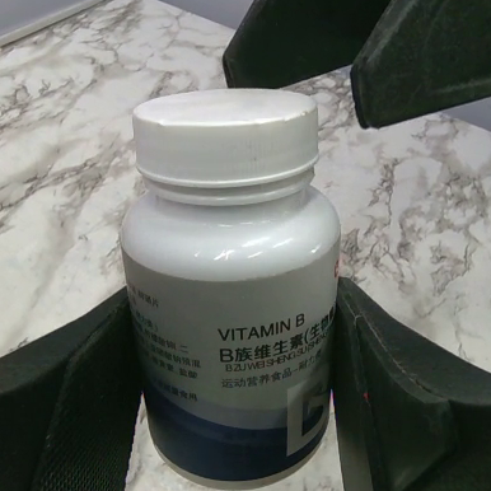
> the cylindrical bottle at (229,242), width
[A] 2.6 cm
[B] 13.4 cm
[C] 7.7 cm
[D] 4.5 cm
[D] 4.5 cm
> What's the biggest dimension of the cylindrical bottle at (229,242)?
[A] 9.0 cm
[B] 5.6 cm
[A] 9.0 cm
> distance from camera to the white cap?
[A] 27.6 cm
[B] 15.6 cm
[C] 8.8 cm
[C] 8.8 cm
